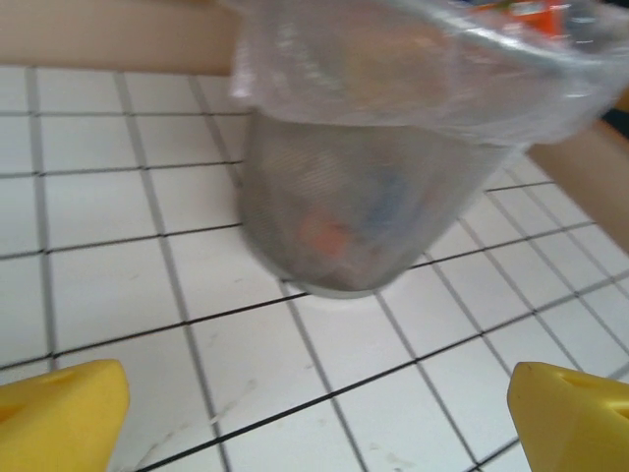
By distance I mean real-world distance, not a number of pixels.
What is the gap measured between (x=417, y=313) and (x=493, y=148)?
22.3 centimetres

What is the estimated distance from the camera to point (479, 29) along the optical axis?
17.9cm

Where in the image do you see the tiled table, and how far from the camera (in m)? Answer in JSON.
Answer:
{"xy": [108, 285], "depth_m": 0.339}

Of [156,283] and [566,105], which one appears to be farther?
[156,283]

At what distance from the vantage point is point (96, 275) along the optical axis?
34.1 centimetres

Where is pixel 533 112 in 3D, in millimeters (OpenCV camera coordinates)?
(120, -69, 210)

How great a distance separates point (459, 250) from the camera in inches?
20.18

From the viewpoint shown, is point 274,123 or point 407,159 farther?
point 274,123

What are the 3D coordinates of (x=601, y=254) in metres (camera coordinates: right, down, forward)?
(0.460, 0.025, 0.611)

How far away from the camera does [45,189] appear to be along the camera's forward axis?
38.1cm

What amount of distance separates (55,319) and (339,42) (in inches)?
11.64

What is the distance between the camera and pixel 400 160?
0.845 ft

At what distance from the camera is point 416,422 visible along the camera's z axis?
34.4 cm

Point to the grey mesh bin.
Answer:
(334, 226)

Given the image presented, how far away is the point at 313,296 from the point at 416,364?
123 millimetres

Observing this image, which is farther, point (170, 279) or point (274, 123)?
point (170, 279)

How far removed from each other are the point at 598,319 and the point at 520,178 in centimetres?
27.9

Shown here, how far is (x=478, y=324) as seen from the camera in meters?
0.438

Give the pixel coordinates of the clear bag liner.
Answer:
[393, 69]

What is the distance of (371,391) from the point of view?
1.145 feet
